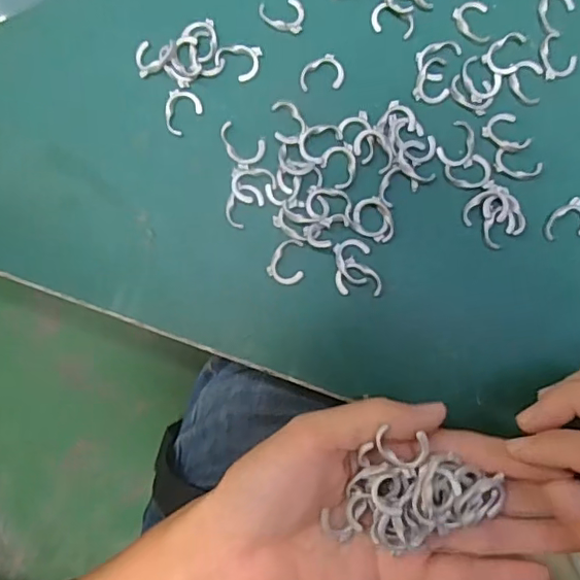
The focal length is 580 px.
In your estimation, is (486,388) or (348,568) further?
(486,388)

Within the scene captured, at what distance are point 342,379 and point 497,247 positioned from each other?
9.4cm

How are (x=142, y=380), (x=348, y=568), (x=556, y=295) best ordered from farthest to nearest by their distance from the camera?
(x=142, y=380)
(x=556, y=295)
(x=348, y=568)

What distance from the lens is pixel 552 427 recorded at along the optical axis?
0.695ft

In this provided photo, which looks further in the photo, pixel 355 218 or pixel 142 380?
pixel 142 380

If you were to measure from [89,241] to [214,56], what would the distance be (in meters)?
0.11

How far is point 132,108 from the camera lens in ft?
0.90

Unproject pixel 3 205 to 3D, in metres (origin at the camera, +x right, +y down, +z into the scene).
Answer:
(-0.134, -0.040, 0.272)

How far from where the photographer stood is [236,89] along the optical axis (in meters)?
0.28

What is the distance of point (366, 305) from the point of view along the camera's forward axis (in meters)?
0.27

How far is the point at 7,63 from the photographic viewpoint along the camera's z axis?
0.907 ft

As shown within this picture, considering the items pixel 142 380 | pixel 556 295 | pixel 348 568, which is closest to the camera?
pixel 348 568

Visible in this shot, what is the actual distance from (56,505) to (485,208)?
976 mm

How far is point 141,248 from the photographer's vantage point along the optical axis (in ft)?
0.89

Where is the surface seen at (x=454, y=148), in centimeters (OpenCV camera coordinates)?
(7.8, -6.7, 27.2)

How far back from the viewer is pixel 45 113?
10.74 inches

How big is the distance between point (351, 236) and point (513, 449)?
0.11 m

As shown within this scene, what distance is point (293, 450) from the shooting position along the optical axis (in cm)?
22.6

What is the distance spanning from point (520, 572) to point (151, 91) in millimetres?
259

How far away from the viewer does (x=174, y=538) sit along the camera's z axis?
0.24 metres

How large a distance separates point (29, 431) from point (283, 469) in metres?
0.92

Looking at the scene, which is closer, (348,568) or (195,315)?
(348,568)

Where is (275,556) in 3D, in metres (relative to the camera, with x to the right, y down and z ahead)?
(-0.006, 0.103, 0.230)
